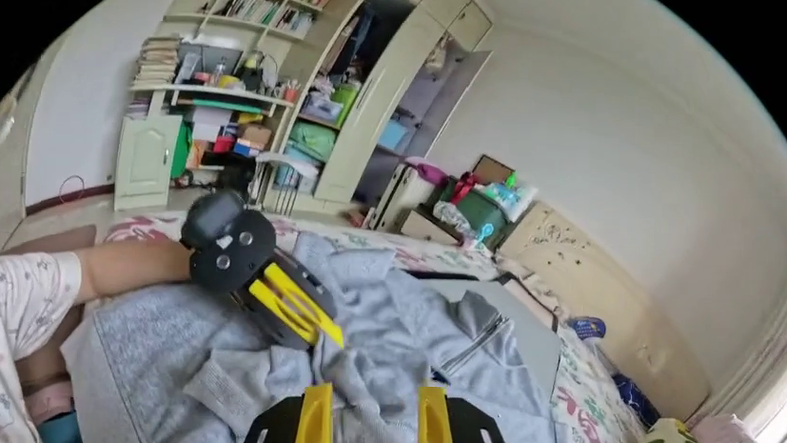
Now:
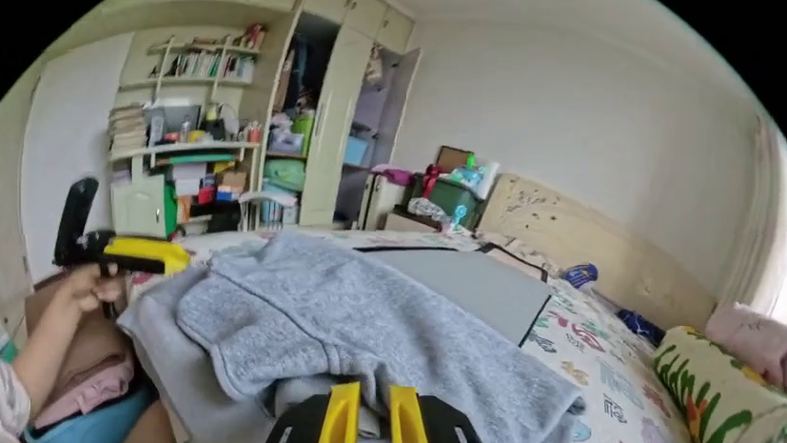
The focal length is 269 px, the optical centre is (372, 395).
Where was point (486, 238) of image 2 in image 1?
[506, 266]
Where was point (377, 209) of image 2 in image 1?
[400, 201]
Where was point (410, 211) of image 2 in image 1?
[435, 215]
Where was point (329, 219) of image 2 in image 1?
[347, 198]
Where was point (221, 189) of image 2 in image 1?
[240, 141]
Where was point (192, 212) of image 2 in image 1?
[204, 160]
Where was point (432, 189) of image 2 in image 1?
[463, 197]
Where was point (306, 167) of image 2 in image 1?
[337, 139]
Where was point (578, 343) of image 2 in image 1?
[580, 440]
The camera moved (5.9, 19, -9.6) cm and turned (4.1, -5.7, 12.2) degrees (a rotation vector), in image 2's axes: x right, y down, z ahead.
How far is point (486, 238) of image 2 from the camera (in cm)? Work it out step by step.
Match in image 1: (506, 266)
Lens distortion: too large to triangulate
Depth: about 183.2 cm
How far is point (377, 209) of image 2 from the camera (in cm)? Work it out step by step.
Match in image 1: (400, 201)
Lens distortion: too large to triangulate
Depth: about 239.8 cm
